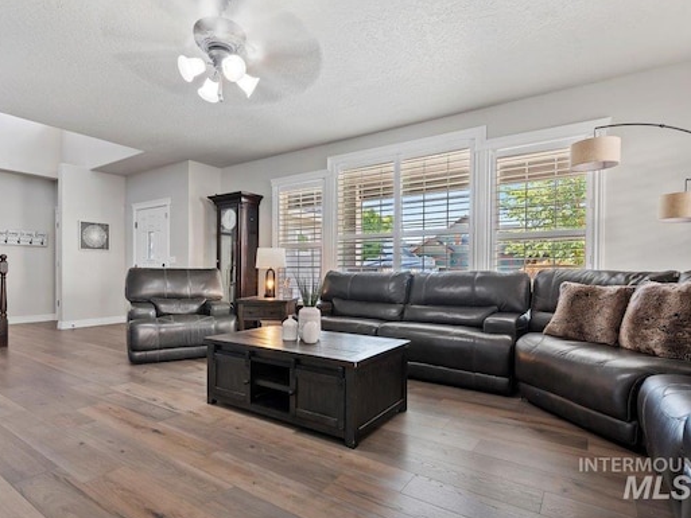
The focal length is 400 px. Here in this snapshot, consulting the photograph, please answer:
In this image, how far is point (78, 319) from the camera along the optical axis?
20.4ft

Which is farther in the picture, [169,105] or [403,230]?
[403,230]

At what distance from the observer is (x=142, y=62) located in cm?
306

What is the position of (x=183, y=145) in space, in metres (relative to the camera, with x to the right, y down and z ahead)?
(-2.22, -1.55, 5.31)

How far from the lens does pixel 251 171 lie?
612 cm

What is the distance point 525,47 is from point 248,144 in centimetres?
345

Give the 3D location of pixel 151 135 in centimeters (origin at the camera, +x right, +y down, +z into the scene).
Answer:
(-244, -156, 484)

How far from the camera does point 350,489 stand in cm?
180

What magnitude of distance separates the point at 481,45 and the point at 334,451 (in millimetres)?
2915

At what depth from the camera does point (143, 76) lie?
10.8 feet

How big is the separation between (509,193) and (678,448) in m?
3.00

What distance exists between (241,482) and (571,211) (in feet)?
11.8

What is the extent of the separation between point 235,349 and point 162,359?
5.47 feet

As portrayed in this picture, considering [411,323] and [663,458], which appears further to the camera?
[411,323]

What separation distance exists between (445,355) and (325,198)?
2741 millimetres

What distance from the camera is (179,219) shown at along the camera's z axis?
612cm

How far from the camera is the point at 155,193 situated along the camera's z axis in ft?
21.4

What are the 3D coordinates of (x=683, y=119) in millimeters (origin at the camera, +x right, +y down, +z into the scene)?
(2691, -1127, 3431)

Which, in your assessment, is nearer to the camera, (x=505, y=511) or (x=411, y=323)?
(x=505, y=511)

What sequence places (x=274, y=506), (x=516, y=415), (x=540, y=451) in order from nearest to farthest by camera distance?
(x=274, y=506)
(x=540, y=451)
(x=516, y=415)

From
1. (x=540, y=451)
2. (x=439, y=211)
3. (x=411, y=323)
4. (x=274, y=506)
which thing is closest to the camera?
(x=274, y=506)

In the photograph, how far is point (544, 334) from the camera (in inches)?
125

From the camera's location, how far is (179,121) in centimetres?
441
